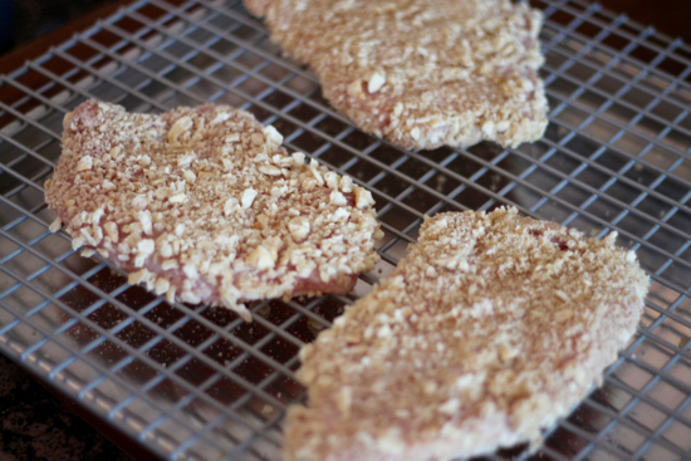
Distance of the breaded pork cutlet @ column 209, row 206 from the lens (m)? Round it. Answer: 0.40
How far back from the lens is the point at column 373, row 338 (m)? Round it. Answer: 0.36
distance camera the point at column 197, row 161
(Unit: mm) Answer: 422
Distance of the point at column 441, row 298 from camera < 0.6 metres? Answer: yes
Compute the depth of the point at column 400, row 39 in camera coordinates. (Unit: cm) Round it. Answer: 48
